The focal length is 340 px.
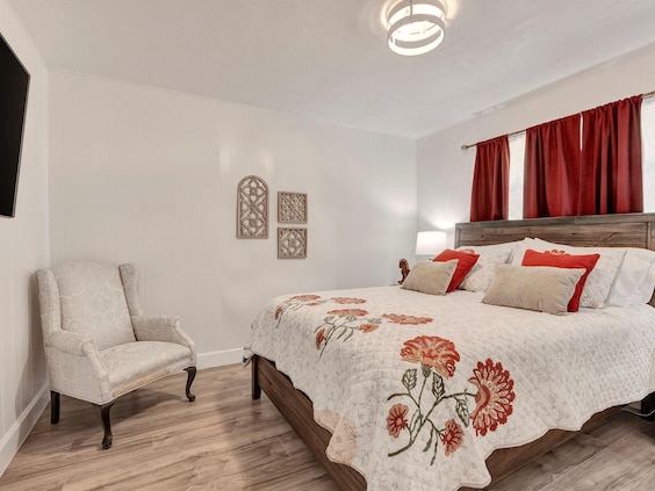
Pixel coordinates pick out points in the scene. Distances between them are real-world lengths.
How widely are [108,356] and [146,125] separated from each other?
197cm

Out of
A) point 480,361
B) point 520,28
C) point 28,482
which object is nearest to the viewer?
point 480,361

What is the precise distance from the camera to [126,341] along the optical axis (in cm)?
259

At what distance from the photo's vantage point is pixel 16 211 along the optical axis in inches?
80.8

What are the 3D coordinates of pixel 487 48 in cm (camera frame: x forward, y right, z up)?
(235, 112, 139)

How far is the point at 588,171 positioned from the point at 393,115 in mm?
1877

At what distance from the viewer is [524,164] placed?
3.16m

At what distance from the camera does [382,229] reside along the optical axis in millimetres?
4270

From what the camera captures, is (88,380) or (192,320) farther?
(192,320)

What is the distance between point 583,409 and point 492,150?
8.56 feet

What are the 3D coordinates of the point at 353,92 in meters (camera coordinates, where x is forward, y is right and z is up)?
(3.10, 0.24, 1.41)

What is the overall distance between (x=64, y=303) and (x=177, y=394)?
1046 mm

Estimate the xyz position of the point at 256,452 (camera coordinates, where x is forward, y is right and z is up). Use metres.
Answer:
(1.91, -0.40, -1.17)

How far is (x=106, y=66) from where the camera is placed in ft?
8.85

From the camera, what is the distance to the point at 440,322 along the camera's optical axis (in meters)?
1.75

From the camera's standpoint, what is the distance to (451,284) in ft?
9.24

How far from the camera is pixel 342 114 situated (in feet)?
12.0

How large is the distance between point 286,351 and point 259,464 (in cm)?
59

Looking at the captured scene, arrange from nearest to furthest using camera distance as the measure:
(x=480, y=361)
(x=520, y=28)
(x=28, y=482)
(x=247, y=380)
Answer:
(x=480, y=361) → (x=28, y=482) → (x=520, y=28) → (x=247, y=380)

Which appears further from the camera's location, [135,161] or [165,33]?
[135,161]

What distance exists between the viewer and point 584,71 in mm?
2701

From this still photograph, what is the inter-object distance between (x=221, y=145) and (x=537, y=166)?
9.77 feet
